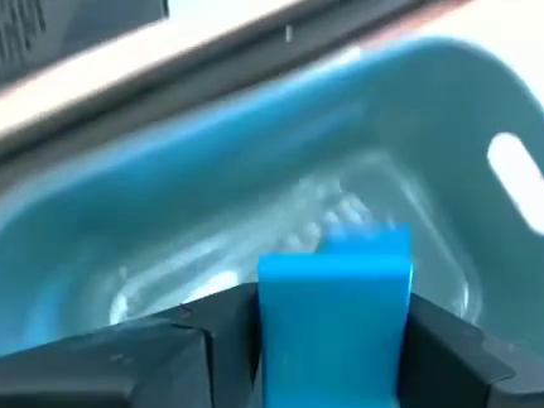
[request] Give the distance from the end effector fingertips to the small blue block at (332, 331). Report lengths in inches.
[reply] about 0.9 in
